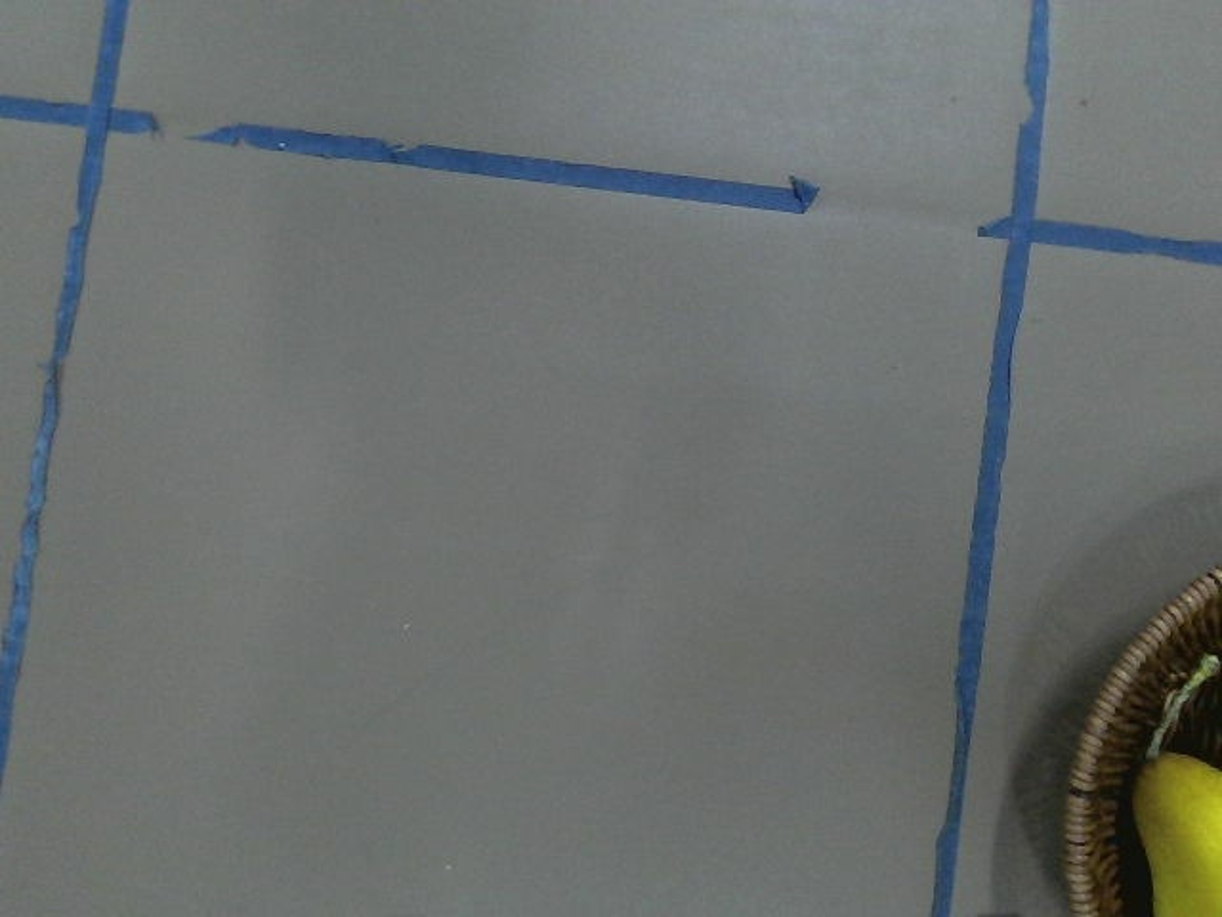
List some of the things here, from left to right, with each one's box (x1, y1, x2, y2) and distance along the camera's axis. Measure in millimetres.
blue tape strip: [0, 0, 128, 785], 380 mm
blue tape strip: [0, 96, 158, 134], 379 mm
blue tape strip: [193, 124, 819, 214], 374 mm
blue tape strip: [932, 0, 1050, 917], 374 mm
blue tape strip: [980, 218, 1222, 266], 372 mm
brown wicker basket: [1064, 567, 1222, 917], 334 mm
yellow fruit: [1132, 753, 1222, 917], 316 mm

